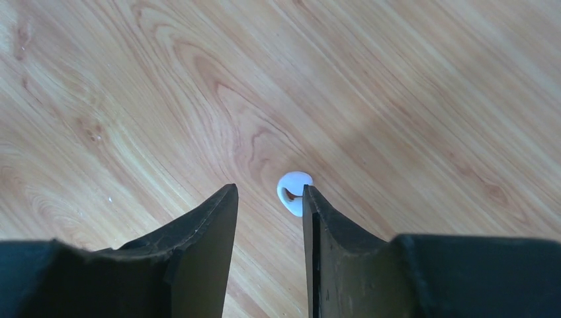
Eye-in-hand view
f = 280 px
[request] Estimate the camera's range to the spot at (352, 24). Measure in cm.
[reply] Maybe 14.9 cm.
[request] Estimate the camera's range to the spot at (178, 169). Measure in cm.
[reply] Maybe 20.4 cm.
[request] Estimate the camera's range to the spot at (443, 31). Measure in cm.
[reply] Maybe 13.8 cm.
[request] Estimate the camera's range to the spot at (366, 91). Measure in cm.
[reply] Maybe 15.5 cm.
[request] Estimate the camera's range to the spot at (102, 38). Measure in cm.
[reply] Maybe 19.7 cm.
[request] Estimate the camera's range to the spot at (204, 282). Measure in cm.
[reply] Maybe 8.6 cm.
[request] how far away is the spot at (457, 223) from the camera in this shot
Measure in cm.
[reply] Roughly 15.7 cm.
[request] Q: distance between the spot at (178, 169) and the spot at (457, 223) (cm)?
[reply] Roughly 18.0 cm.
